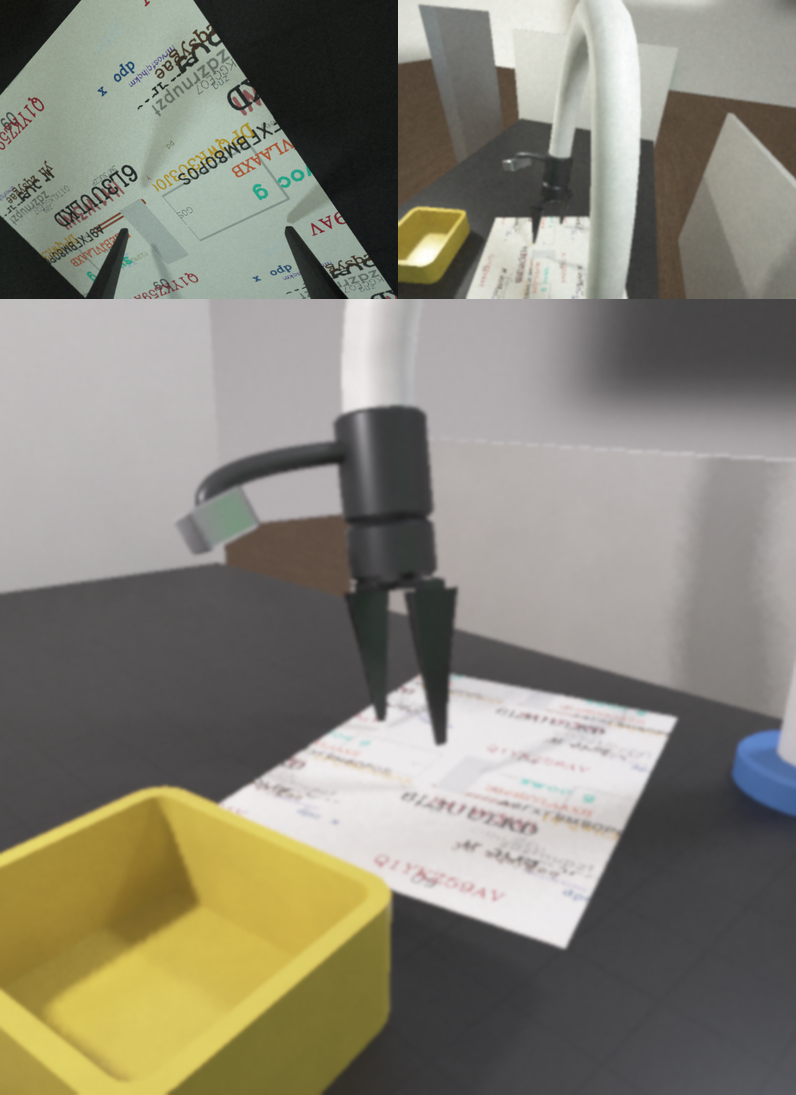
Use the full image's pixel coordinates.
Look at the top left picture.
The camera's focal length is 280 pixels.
[request] Shift needed to aim at the sheet of paper at pixel column 156, row 164, excluding any forward motion?
A) right: 3.0cm, down: 3.2cm
B) left: 3.0cm, down: 3.2cm
C) left: 3.0cm, up: 3.2cm
D) right: 3.0cm, up: 3.2cm
[reply] C
[request] How far does the arm still need to advance before the fingertips are even with the sheet of paper at pixel column 156, row 164?
A) 0.5cm
B) 0.2cm
C) 2.3cm
D) 1.1cm
[reply] C
